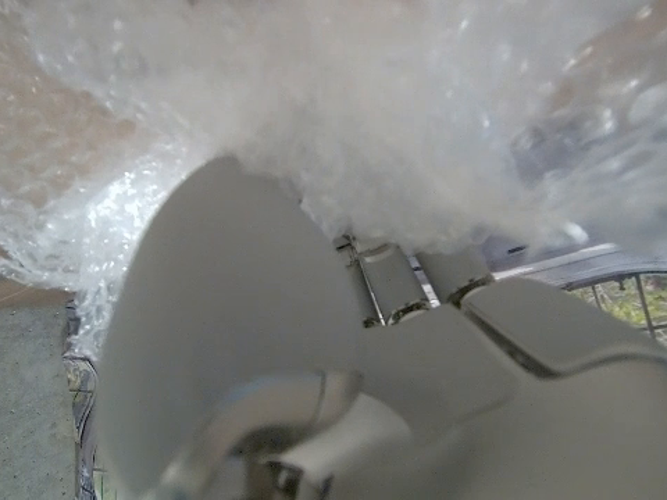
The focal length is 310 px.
Question: The surface at 24,314: how much farther than the surface at 18,289?
Answer: ~16.5 cm.

Question: The surface at 13,475: how much farther than the surface at 553,275?
Answer: ~20.6 cm.

Question: The surface at 22,482: how much farther than the surface at 663,290?
Answer: ~27.3 cm.

Question: Checking: how far is the surface at 20,450 from my camera right now?
Answer: ~73.0 cm.

